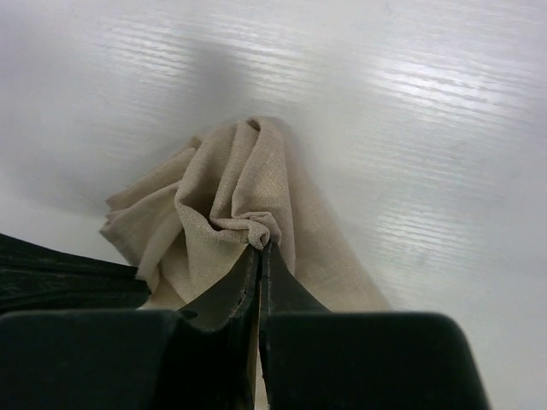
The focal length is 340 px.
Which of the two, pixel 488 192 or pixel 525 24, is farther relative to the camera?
pixel 488 192

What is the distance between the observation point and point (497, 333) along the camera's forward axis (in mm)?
181

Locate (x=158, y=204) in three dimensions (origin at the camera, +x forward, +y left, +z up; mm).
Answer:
(156, 54, 1)

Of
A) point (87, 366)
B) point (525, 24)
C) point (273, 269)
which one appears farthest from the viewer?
point (525, 24)

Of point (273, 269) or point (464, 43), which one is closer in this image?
point (273, 269)

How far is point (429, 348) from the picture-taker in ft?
0.10

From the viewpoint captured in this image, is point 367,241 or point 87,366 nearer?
point 87,366

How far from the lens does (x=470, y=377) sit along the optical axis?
0.03m

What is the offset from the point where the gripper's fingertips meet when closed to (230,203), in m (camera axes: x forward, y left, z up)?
(0.001, 0.015, 0.021)

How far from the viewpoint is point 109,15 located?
0.17m

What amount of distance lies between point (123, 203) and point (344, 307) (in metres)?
0.13

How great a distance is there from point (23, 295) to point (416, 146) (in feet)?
0.55

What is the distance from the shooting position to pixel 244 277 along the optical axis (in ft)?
0.33

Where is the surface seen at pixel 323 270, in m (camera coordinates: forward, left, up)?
(0.178, -0.025, -0.033)

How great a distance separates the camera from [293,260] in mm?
167

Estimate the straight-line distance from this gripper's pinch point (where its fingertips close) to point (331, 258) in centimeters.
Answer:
4.4

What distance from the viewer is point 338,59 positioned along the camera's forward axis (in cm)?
15.3

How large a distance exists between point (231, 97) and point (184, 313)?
4.74 inches

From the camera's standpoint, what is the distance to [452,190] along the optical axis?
162mm

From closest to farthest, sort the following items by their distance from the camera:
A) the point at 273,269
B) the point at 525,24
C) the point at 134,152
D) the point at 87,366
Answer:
1. the point at 87,366
2. the point at 273,269
3. the point at 525,24
4. the point at 134,152

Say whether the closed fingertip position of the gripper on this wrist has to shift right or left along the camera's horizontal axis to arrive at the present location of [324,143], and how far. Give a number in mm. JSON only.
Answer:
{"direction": "right", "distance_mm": 29}

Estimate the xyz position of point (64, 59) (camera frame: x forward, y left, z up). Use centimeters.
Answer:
(17.7, 11.2, 7.8)

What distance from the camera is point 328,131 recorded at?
6.46 inches

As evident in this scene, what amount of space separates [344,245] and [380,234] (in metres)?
0.02

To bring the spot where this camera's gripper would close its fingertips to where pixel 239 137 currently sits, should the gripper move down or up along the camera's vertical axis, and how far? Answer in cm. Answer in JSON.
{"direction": "up", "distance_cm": 5.1}

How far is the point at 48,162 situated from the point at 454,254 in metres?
0.23

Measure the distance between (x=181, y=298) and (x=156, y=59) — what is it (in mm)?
123
